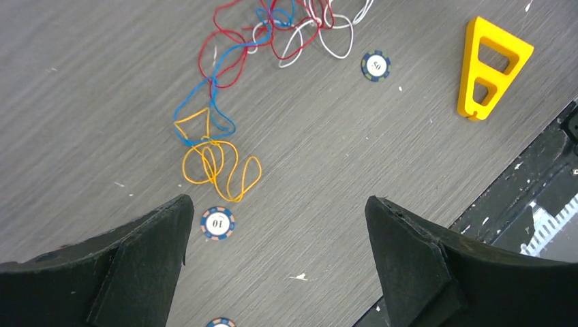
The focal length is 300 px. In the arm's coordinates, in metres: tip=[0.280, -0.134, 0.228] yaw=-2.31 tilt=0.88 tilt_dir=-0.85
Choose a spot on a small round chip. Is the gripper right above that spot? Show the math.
Small round chip: at (217, 221)
Going straight down, the gripper lands at: (260, 179)
Gap right in the picture ≈ -0.052 m
Gap up in the picture ≈ -0.050 m
Picture right, in the arm's axes = (cos(yaw), sin(yaw)) = (cos(-2.31), sin(-2.31)) = (-0.674, -0.739)
Picture up, in the arm's axes = (-sin(yaw), cos(yaw)) = (0.739, -0.674)
Move = gap right × picture right + gap up × picture up = -0.052 × (-0.674, -0.739) + (-0.050) × (0.739, -0.674) = (-0.002, 0.072) m
New position = tip + move = (0.280, -0.134) + (-0.002, 0.072) = (0.278, -0.062) m
Distance to move = √((-0.002)² + 0.072²) = 0.072 m
Lined up (within 0.02 m)? 0.072 ≥ 0.02, so no
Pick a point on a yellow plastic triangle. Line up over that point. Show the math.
Yellow plastic triangle: at (484, 33)
Going straight down, the gripper lands at: (260, 179)
Gap right in the picture ≈ 0.297 m
Gap up in the picture ≈ 0.195 m
Picture right, in the arm's axes = (cos(yaw), sin(yaw)) = (cos(-2.31), sin(-2.31)) = (-0.674, -0.739)
Picture up, in the arm's axes = (-sin(yaw), cos(yaw)) = (0.739, -0.674)
Move = gap right × picture right + gap up × picture up = 0.297 × (-0.674, -0.739) + 0.195 × (0.739, -0.674) = (-0.056, -0.351) m
New position = tip + move = (0.280, -0.134) + (-0.056, -0.351) = (0.224, -0.485) m
Distance to move = √((-0.056)² + (-0.351)²) = 0.355 m
Lined up already (within 0.02 m)? 0.355 ≥ 0.02, so no
